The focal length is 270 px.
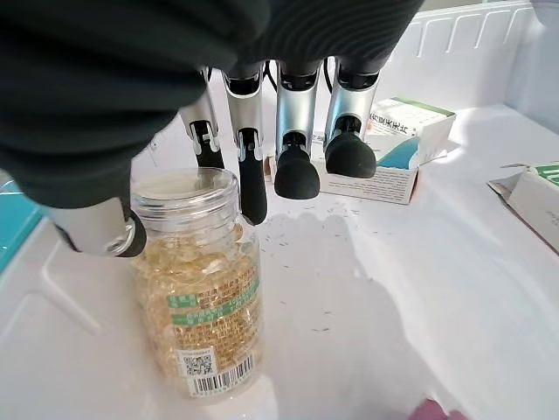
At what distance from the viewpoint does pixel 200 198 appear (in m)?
0.09

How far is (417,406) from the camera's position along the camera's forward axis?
0.11 m

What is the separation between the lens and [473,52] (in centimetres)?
26.8

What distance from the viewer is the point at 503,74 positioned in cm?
27.9

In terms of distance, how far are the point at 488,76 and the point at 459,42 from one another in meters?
0.05

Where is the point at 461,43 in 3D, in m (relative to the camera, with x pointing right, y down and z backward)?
(0.183, -0.166, -0.264)

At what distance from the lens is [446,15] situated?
252 mm

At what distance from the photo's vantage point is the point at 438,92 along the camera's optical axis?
28.5 cm

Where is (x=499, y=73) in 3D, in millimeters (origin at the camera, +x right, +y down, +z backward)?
(233, -145, -278)

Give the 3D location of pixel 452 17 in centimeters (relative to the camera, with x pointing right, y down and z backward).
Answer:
(16.8, -18.4, -25.4)

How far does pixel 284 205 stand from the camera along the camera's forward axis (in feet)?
0.72

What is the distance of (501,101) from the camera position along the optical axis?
29.5 cm

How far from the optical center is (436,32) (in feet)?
0.85
